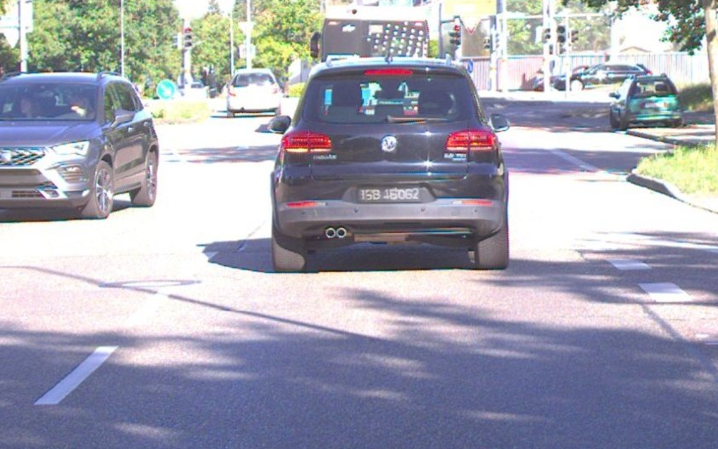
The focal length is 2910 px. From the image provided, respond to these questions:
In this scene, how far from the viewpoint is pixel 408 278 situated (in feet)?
72.6

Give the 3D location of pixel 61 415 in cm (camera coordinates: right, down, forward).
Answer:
(-136, 86, 1338)

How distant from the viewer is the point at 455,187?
21334mm

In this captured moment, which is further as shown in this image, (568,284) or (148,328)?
(568,284)

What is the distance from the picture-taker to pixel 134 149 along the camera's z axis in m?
31.7

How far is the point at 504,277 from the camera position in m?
22.1

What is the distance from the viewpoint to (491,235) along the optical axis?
2153cm

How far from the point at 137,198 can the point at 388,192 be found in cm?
1093

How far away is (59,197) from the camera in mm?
31565

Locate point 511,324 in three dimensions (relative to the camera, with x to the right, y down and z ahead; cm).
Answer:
(94, 61, 1800)

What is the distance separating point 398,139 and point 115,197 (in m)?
10.5

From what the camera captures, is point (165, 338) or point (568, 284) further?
point (568, 284)

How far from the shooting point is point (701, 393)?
14153mm

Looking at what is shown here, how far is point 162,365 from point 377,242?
6.13 metres

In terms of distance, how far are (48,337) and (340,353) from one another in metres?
2.19

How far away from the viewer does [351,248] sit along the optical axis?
22043mm

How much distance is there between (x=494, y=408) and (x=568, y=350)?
8.96ft

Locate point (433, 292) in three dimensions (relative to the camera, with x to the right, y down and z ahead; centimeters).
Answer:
(53, 48, 2090)

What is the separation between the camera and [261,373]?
1521 centimetres

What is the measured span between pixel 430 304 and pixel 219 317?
5.10ft
